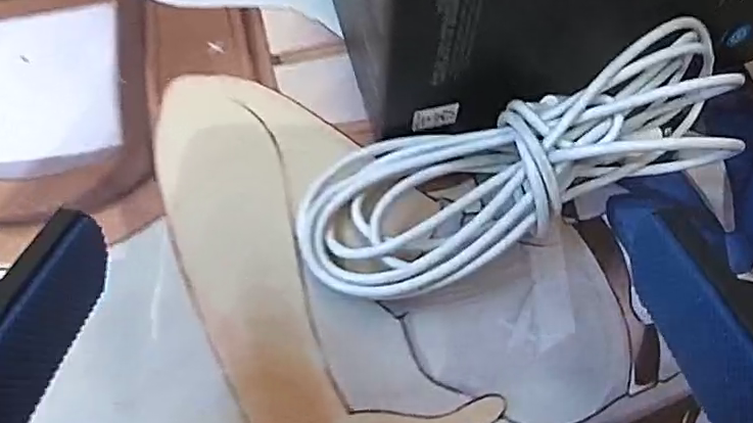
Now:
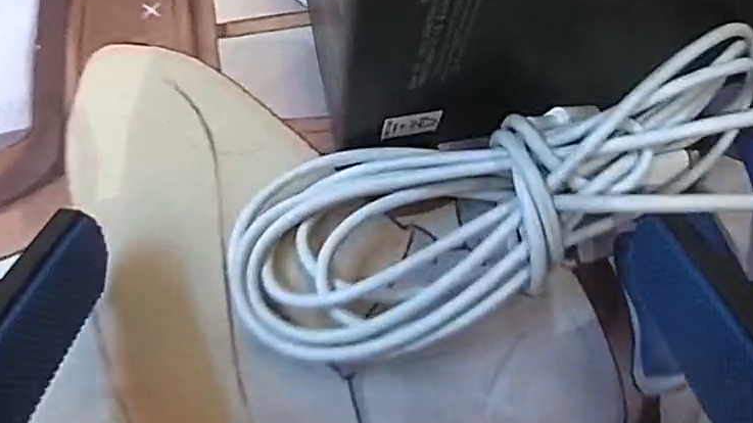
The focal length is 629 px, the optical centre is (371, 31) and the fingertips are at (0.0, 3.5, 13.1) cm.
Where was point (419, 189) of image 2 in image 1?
[443, 164]
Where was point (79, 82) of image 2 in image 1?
[160, 106]
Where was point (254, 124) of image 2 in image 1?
[310, 129]
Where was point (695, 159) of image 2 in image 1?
[667, 133]
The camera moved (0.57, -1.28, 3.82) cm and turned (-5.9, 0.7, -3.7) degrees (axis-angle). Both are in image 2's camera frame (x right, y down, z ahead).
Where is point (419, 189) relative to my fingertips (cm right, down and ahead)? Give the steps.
Same point in image 1: (443, 164)
Lens distortion: small
Corrected for the turn = (443, 164) rotated by (5.9, -0.7, 3.7) degrees = (428, 101)
Parallax in y = 101 - 189 = -88 px
Pixels from centre = 101 - 31 = 70 px
Depth = (focal length * move down - pixels from centre * move ahead) / parallax = (629 * (-1.28) - 70 * 3.82) / (-88) = (-805.12 - 267.4) / (-88) = -1072.52 / (-88) = 12.2 cm
Right of the camera = (x - centre x) * depth / focal length = (419 - 371) * 12.2 / 629 = 0.9 cm
Down from the camera = (y - centre y) * depth / focal length = (189 - 31) * 12.2 / 629 = 3.1 cm
Offset = (right, down, depth) - fingertips = (0.9, 3.1, 12.2) - (0.0, 3.5, 13.1) = (0.9, -0.4, -0.9) cm
Would the fingertips close on that exact spot? yes
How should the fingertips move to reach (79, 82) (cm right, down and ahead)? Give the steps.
Same point in image 1: (160, 106)
Lens distortion: too large to triangulate
Depth by eye ~ 14.3 cm
Right of the camera ~ -7.2 cm
Down from the camera ~ 1.2 cm
Offset = (right, down, depth) - fingertips = (-7.2, 1.2, 14.3) - (0.0, 3.5, 13.1) = (-7.2, -2.3, 1.2) cm
Would the fingertips close on that exact spot? no
